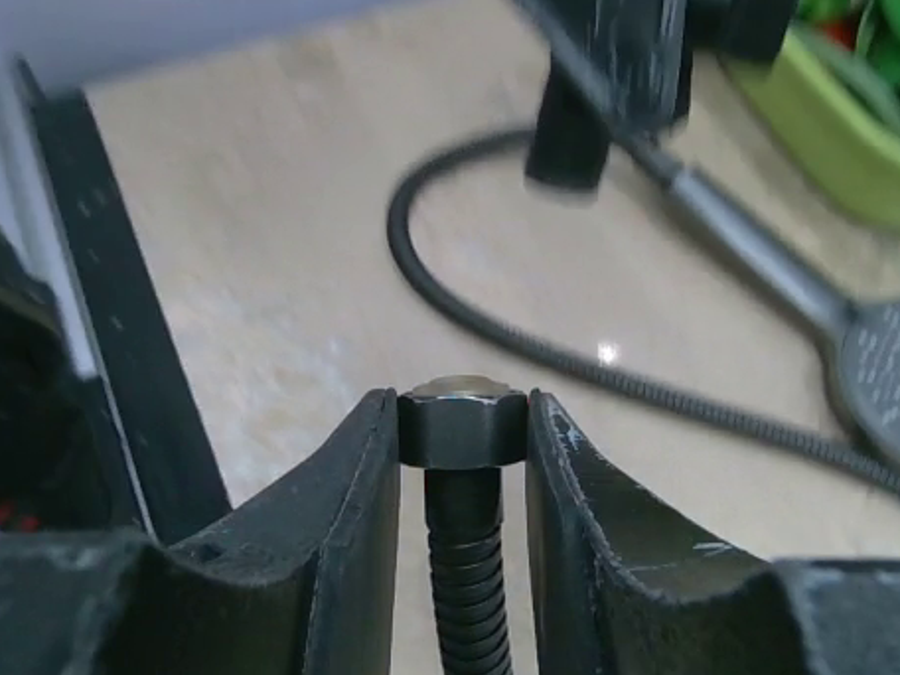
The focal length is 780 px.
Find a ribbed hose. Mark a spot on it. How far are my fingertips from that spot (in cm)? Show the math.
Where the fingertips would meet: at (464, 409), depth: about 14.9 cm
Ribbed hose: at (462, 500), depth: about 13.7 cm
Forward = object depth - fingertip depth = 13.7 - 14.9 = -1.2 cm
Right of the fingertips: about 0.0 cm
Down from the fingertips: about 1.5 cm
Total distance = sqrt(forward^2 + right^2 + down^2) = sqrt((-1.2)^2 + 0.0^2 + 1.5^2) = 1.9 cm
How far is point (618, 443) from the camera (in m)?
0.406
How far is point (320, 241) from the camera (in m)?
0.466
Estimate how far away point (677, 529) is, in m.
0.082
